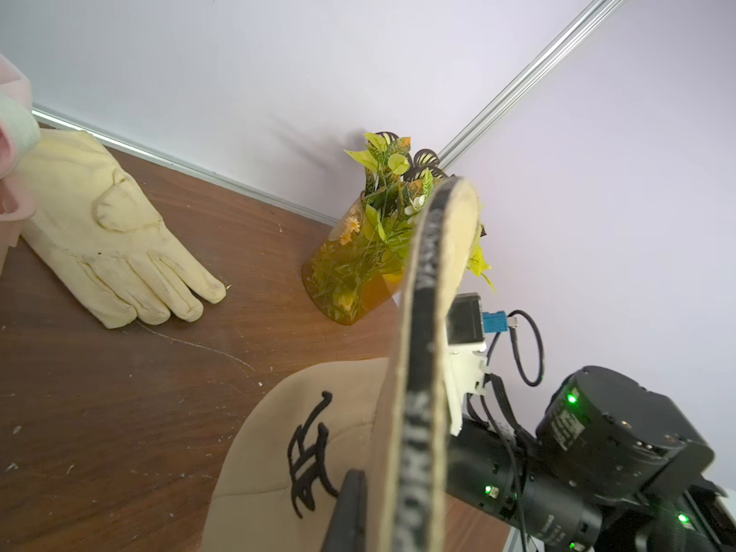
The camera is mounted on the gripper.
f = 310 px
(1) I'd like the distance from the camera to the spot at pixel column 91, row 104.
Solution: approx. 15.3 in
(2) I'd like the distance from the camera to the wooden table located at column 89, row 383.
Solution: approx. 9.8 in
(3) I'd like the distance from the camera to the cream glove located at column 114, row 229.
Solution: approx. 13.0 in
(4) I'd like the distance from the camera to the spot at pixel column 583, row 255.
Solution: approx. 23.1 in
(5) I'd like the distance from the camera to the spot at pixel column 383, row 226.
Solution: approx. 18.8 in
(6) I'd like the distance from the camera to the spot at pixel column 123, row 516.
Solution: approx. 8.5 in
